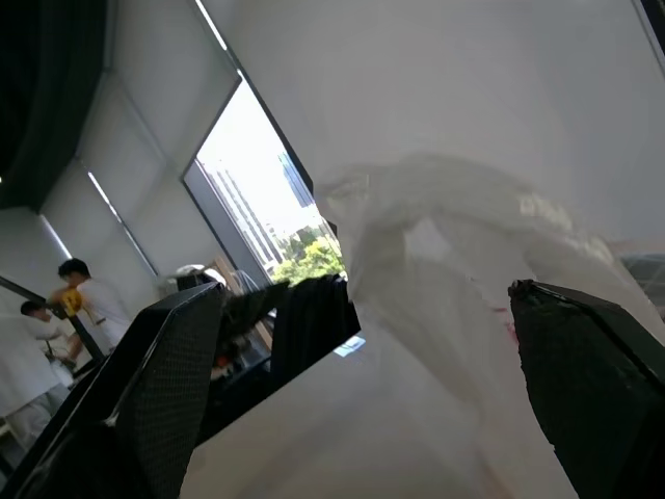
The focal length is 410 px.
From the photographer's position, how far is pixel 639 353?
0.065 metres

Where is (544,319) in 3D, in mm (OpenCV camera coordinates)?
(46, 15, 87)

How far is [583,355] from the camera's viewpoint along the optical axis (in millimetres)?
73

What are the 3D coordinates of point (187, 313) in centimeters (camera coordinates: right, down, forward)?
(-2.8, 1.3, 8.1)

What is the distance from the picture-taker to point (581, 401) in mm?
75

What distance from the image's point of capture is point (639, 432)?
0.063 metres

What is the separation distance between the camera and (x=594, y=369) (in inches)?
2.78

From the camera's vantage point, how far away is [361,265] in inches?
11.06

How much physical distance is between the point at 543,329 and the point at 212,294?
7.4 cm

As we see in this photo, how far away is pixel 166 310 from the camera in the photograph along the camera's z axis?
0.075 m

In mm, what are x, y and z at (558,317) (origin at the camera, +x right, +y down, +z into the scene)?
(47, 14, 82)

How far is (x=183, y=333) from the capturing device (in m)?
0.078

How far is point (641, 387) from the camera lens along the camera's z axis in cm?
6.2
